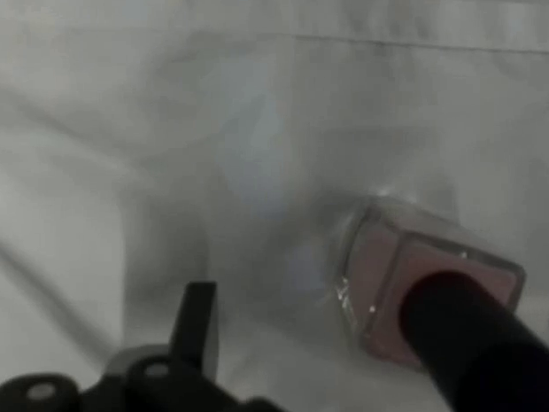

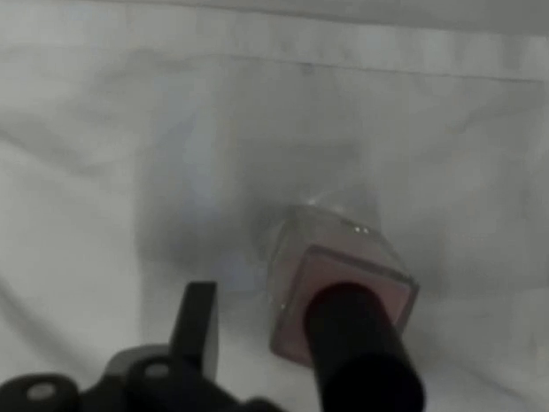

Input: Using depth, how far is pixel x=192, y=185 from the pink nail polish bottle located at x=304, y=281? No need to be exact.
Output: Straight line: 5 cm.
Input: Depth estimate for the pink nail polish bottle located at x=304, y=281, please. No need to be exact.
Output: Roughly 14 cm from the viewpoint.
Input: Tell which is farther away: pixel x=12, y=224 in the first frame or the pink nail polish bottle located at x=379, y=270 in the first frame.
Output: Pixel x=12, y=224 in the first frame is more distant.
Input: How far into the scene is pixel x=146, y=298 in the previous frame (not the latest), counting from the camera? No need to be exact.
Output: Its depth is about 17 cm.
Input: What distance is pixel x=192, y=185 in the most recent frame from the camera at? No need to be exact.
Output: I'd estimate 18 cm.
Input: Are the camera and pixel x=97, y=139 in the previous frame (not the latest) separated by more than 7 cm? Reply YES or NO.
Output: YES
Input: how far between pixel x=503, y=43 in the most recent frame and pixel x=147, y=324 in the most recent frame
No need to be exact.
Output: Around 12 cm.
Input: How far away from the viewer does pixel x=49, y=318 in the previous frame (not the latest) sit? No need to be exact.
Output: About 17 cm from the camera.
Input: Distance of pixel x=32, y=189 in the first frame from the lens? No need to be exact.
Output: Estimated at 16 cm.
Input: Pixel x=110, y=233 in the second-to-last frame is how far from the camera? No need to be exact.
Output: Roughly 17 cm.
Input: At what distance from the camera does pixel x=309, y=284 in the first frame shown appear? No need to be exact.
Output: Estimated at 17 cm.
